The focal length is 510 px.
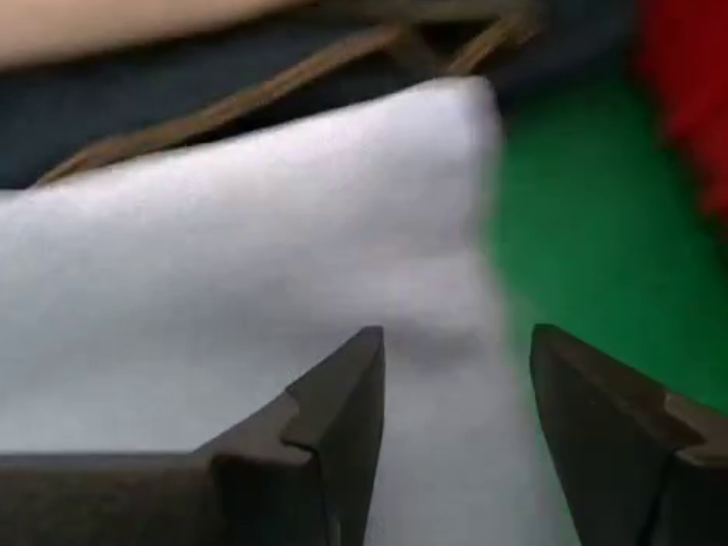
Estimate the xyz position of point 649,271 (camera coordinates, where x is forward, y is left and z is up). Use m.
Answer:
(0.170, -0.101, 0.001)

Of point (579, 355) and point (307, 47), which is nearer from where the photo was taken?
point (579, 355)

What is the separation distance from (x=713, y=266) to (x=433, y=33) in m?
0.13

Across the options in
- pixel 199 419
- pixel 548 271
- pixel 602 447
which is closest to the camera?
pixel 602 447

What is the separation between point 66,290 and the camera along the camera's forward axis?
0.12 metres

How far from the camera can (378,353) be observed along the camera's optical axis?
0.09 meters

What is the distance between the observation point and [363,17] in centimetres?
13.9

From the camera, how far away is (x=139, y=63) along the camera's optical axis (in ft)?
0.42

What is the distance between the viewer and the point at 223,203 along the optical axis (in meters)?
0.12

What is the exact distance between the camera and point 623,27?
6.45 inches

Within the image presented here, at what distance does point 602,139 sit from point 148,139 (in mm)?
154

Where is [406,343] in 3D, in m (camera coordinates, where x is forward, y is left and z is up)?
(0.124, -0.011, -0.017)

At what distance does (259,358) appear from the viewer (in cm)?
12.5

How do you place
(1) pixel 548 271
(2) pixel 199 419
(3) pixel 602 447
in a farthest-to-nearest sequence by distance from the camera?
(1) pixel 548 271, (2) pixel 199 419, (3) pixel 602 447

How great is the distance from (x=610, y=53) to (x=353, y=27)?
9.7cm

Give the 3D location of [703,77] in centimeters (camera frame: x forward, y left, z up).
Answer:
(14.3, -10.3, 5.9)

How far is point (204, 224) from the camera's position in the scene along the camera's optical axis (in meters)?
0.12

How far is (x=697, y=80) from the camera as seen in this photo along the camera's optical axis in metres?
0.15

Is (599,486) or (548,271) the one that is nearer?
(599,486)

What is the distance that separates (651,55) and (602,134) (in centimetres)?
3.1

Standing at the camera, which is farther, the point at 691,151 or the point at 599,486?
the point at 691,151

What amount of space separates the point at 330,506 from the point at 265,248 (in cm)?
7.5

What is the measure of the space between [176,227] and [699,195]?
0.544ft
